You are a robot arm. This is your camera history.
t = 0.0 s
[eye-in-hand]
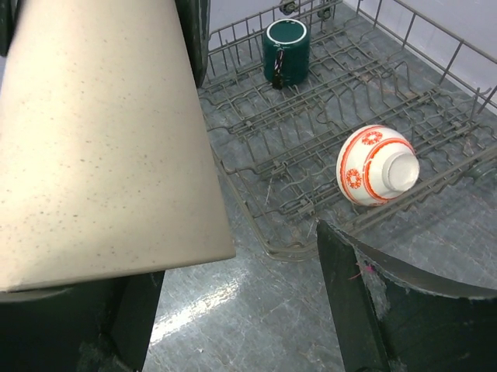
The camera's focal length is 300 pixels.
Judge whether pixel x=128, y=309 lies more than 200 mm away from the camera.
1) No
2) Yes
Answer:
1
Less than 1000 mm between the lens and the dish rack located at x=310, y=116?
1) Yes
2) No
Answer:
1
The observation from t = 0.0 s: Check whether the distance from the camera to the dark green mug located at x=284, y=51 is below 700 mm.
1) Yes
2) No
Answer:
1
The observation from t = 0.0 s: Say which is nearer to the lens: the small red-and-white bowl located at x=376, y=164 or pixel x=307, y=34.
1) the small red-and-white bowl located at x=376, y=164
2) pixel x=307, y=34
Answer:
1
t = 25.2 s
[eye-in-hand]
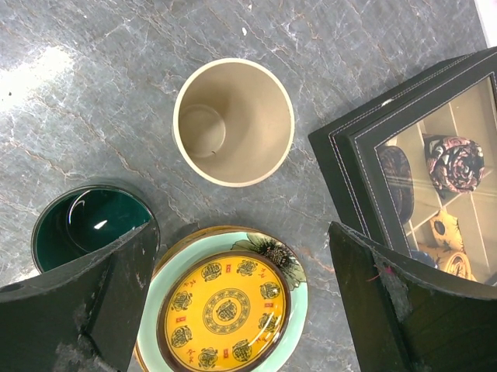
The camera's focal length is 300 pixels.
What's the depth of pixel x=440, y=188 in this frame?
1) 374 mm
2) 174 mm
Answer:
1
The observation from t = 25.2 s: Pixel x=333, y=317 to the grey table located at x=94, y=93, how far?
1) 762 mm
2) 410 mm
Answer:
2
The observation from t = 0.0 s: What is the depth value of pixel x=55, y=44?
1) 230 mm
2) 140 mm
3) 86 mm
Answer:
3
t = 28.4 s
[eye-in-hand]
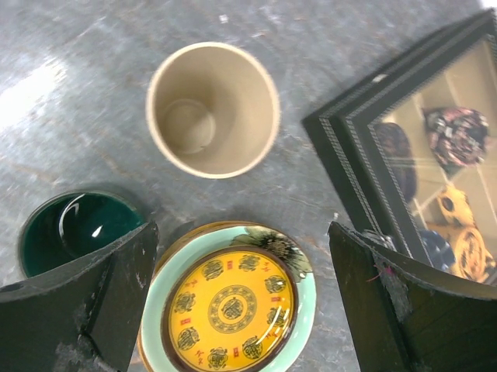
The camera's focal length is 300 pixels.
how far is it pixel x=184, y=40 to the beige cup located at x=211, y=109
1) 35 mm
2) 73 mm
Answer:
2
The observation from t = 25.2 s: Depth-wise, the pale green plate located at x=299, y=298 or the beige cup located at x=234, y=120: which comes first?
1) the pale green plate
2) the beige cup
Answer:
2
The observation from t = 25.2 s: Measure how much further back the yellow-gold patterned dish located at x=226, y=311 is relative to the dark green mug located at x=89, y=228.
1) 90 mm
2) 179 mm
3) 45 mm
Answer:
3
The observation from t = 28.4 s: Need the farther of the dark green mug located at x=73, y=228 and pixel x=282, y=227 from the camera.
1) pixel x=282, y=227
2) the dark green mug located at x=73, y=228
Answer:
1
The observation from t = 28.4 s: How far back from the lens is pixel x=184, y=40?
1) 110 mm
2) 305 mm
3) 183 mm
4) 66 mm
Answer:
2
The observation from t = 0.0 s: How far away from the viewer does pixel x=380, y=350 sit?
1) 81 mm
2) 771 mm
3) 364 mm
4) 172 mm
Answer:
1
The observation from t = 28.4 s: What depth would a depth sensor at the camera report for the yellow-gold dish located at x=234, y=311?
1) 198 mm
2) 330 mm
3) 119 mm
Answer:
2
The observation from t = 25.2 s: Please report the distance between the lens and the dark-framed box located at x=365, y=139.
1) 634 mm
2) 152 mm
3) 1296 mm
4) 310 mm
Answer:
4
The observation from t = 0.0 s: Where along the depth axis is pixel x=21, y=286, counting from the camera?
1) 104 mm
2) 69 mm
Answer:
2
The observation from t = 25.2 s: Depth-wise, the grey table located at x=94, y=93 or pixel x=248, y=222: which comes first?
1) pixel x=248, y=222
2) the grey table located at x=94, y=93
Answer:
2
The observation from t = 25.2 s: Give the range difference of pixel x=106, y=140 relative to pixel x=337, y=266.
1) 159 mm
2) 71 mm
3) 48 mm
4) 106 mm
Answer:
1
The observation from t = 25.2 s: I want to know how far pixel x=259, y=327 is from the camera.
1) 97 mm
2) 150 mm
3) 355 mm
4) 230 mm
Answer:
3
